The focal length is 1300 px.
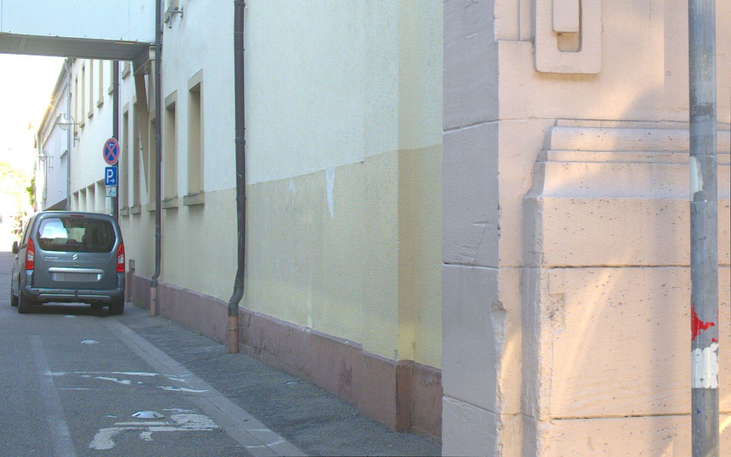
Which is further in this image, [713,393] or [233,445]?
[233,445]

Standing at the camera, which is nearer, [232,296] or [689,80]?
[689,80]

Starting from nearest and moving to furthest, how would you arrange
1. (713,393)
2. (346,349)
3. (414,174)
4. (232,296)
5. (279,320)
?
(713,393)
(414,174)
(346,349)
(279,320)
(232,296)

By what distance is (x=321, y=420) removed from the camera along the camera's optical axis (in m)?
9.08

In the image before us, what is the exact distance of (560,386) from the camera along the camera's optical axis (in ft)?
9.74

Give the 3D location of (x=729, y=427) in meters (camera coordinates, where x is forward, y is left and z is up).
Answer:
(3.06, -0.86, -0.47)

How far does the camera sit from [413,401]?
7980 mm

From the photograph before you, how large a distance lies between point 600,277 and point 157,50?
19376 mm

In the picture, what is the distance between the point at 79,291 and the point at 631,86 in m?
19.7

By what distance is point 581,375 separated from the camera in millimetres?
2985

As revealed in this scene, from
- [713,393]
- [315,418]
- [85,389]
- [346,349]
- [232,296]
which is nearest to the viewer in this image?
[713,393]

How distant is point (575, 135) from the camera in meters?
3.09

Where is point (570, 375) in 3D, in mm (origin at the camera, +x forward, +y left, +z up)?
(2979, -474, -344)

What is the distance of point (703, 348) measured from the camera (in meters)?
2.74

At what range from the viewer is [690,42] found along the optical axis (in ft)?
10.3

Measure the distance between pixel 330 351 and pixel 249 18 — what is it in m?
4.79

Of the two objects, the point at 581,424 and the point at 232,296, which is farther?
the point at 232,296

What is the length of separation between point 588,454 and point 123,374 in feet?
31.9

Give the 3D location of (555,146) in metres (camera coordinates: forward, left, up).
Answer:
(3.07, -0.45, 0.18)

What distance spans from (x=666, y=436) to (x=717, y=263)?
0.42 meters

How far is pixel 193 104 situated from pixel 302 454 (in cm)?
1153

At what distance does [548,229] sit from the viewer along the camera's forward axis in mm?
2977

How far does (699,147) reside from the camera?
312 cm
